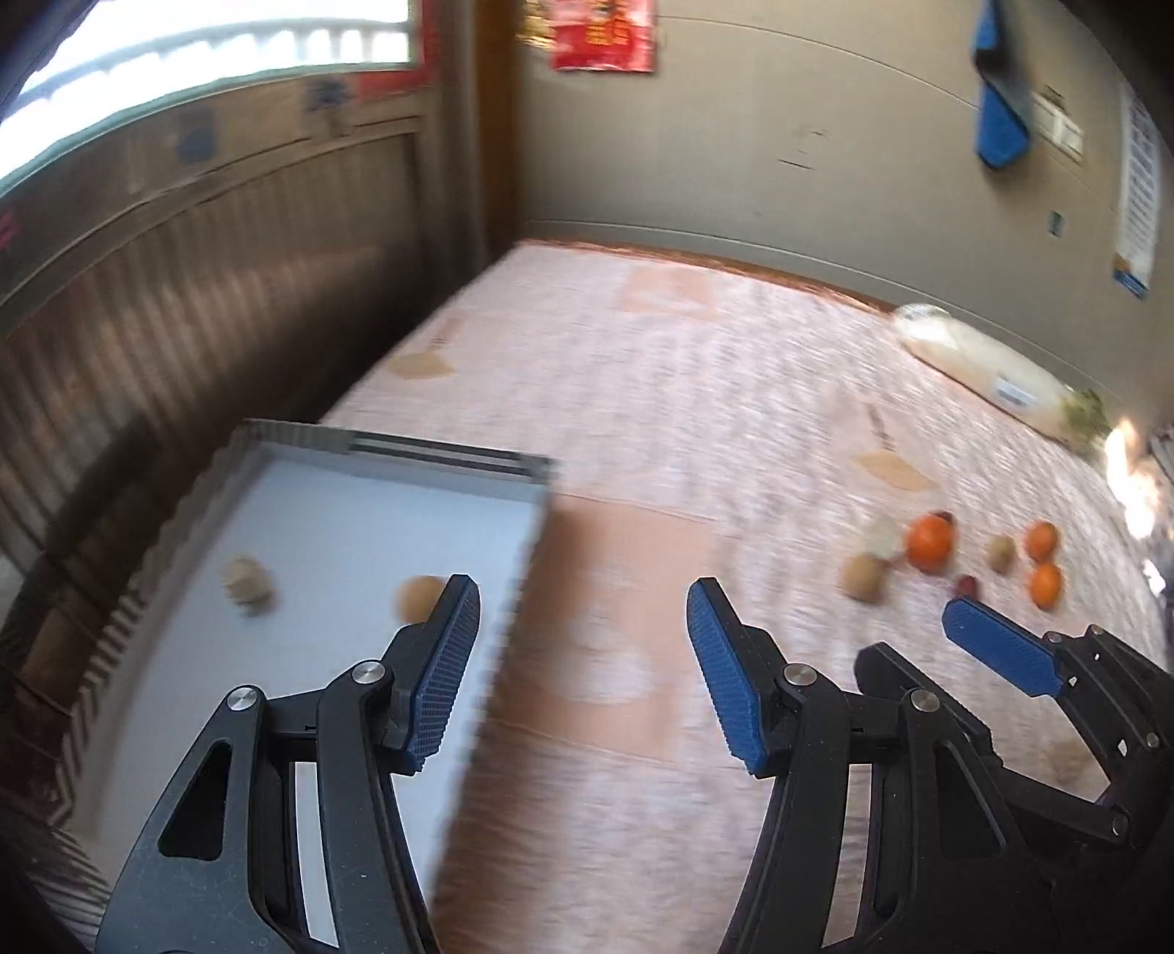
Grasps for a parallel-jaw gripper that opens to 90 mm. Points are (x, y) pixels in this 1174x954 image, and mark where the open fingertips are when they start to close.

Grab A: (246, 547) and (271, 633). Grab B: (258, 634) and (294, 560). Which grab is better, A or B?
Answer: A

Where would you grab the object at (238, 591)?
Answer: [[225, 600], [282, 572]]

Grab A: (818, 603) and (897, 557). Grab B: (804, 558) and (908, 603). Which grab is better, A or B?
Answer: B

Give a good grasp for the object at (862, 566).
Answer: [[831, 556], [886, 611]]

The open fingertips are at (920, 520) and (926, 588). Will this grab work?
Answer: Yes

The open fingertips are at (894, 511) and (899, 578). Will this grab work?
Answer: No

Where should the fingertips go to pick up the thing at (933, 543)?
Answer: [[895, 522], [949, 582]]

